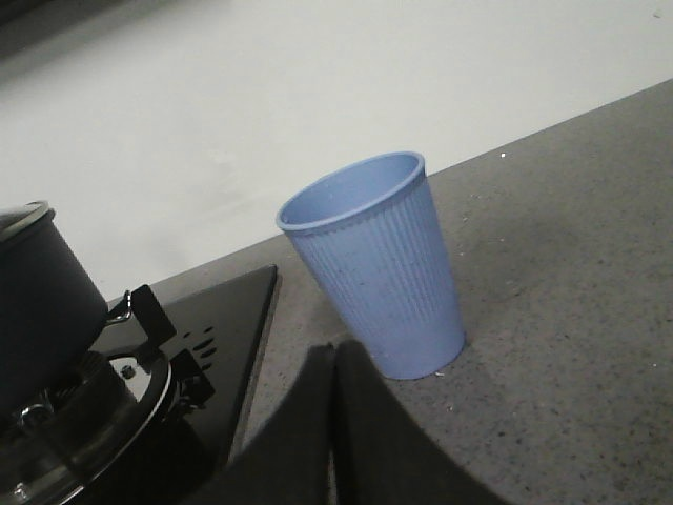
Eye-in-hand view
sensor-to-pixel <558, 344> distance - 10.1 inches
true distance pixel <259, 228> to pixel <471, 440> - 16.3 inches
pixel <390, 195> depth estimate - 8.9 inches
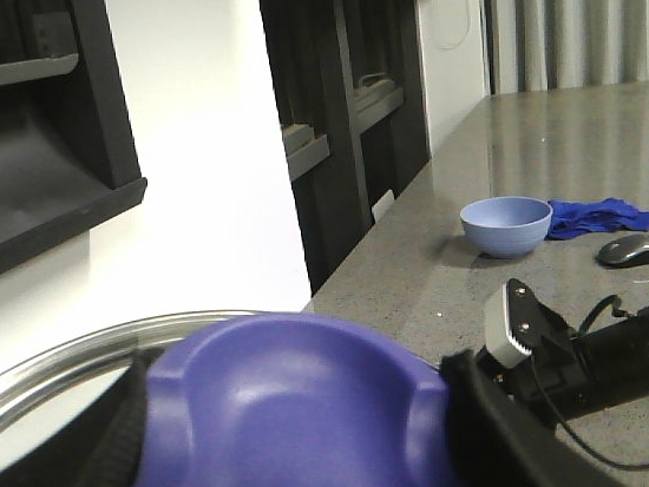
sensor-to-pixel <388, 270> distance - 40.4 inches
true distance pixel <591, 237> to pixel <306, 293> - 19.9 inches
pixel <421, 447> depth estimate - 4.2 inches
